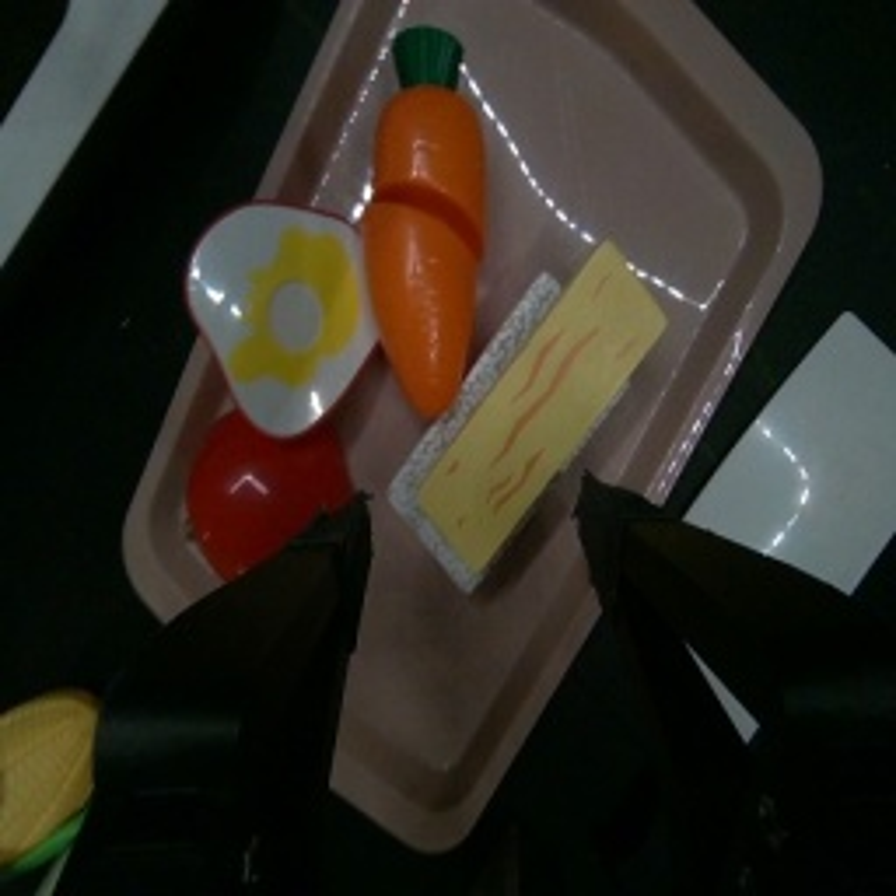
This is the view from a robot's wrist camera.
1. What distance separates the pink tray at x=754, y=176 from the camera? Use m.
0.168 m from the camera.
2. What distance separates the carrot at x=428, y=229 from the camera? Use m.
0.147 m from the camera.
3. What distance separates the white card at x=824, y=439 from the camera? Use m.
0.178 m from the camera.
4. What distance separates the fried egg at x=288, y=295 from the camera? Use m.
0.160 m from the camera.
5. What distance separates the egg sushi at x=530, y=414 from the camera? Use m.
0.148 m from the camera.
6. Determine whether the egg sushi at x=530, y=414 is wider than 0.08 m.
no
